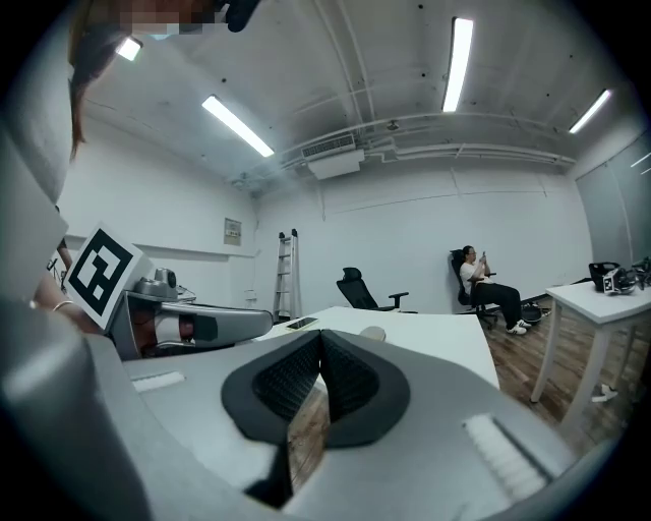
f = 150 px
Order the surface at column 330, row 125 and the surface at column 335, row 175 by distance to the camera: which is closest?
the surface at column 330, row 125

Order the surface at column 203, row 207 and the surface at column 265, row 169 by distance to the camera: which is closest?
the surface at column 203, row 207

Order the surface at column 285, row 241 and the surface at column 335, row 161 by distance to the camera: which is closest?
the surface at column 335, row 161

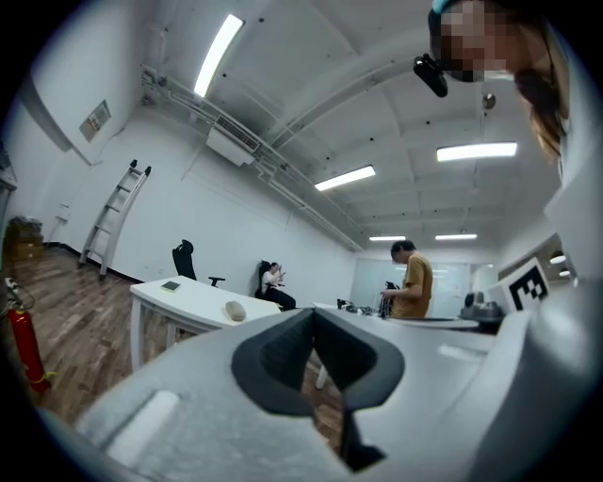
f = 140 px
Order the surface at column 309, row 302 and the surface at column 259, row 230 by distance to the camera: which is closest?
the surface at column 259, row 230

Order the surface at column 189, row 269 and the surface at column 198, row 172 by distance to the camera: which is closest?
the surface at column 189, row 269

Order the surface at column 247, row 195 and the surface at column 222, row 185 by distance to the camera: which is closest?
the surface at column 222, row 185

